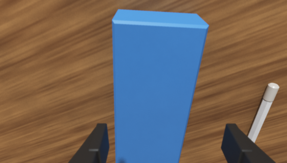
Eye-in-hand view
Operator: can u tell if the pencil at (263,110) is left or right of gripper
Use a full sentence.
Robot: Relative to the gripper, the pencil at (263,110) is on the right.
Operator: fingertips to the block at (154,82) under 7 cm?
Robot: Yes.
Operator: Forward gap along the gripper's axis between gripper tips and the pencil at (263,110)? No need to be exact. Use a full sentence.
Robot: Only counting the approach direction, the pencil at (263,110) is forward of the fingertip plane by 6 cm.
